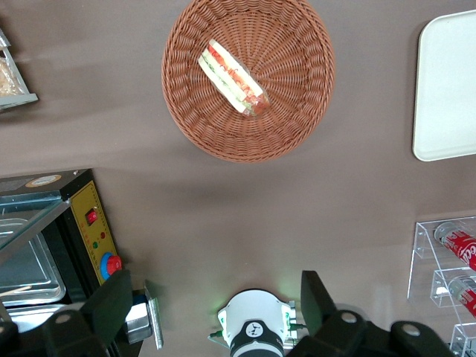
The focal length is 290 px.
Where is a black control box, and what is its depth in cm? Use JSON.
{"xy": [93, 237], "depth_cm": 58.1}
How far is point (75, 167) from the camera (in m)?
0.606
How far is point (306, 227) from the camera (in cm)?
66.3
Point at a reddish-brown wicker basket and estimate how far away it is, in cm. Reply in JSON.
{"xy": [297, 111], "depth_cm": 54.4}
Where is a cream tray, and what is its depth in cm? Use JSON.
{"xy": [445, 90], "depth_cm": 54.8}
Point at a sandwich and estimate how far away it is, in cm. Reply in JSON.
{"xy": [233, 77], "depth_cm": 44.8}
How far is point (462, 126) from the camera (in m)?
0.574
